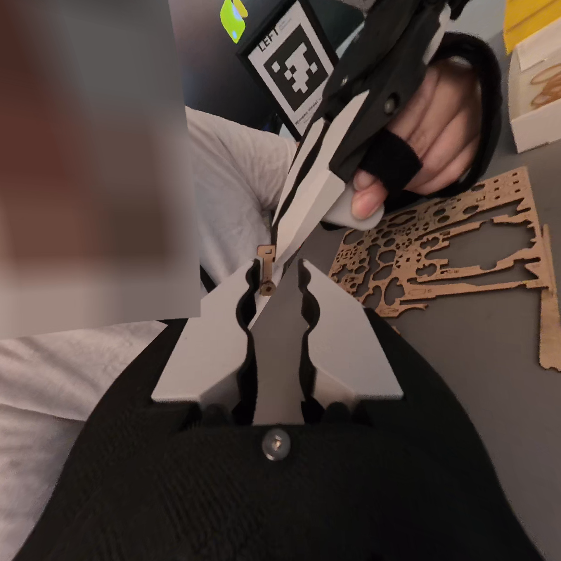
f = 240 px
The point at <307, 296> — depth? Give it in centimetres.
10.2cm
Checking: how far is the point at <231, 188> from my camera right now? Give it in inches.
13.3in
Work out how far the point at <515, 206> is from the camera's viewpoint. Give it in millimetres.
189mm
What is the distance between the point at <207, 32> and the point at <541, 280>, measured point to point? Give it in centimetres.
189.9cm
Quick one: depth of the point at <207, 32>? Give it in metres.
1.314m
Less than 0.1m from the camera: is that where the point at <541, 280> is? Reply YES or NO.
NO
